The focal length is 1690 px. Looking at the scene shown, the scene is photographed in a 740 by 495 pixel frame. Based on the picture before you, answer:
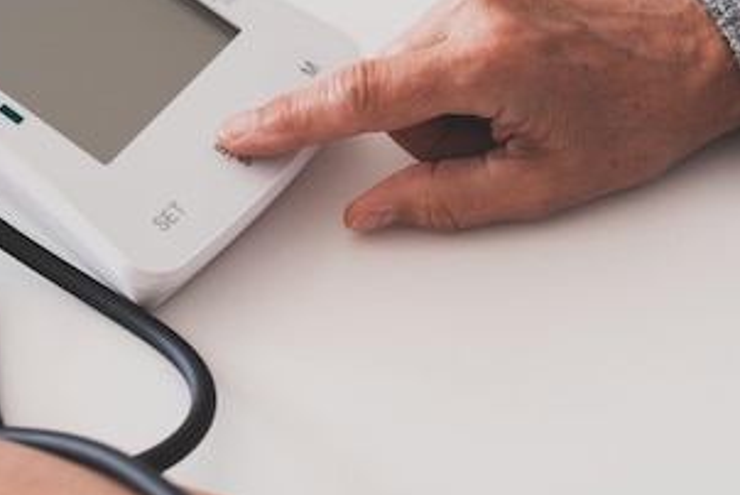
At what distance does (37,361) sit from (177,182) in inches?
3.8

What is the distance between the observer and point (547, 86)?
2.49 ft

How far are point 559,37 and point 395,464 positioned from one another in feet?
0.70

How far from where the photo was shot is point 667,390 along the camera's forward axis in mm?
700

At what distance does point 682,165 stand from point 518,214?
9 centimetres

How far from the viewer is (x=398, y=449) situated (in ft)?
2.29

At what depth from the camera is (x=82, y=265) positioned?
75cm

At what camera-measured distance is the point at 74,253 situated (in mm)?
750

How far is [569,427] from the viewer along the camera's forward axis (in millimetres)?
693

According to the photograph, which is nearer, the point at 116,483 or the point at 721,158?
the point at 116,483

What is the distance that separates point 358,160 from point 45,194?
0.15 metres

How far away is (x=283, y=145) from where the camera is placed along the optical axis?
2.47 ft

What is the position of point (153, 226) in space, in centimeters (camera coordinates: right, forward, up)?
(-9, 73, 1)

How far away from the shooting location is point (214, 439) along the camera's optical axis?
71cm

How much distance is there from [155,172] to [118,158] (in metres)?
0.02

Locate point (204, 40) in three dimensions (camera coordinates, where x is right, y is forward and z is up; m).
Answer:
(-0.08, 0.78, 0.10)

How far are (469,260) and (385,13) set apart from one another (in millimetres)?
152

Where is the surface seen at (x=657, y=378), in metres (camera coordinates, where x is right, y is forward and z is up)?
(0.12, 0.70, -0.06)

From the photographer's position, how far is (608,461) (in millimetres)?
681
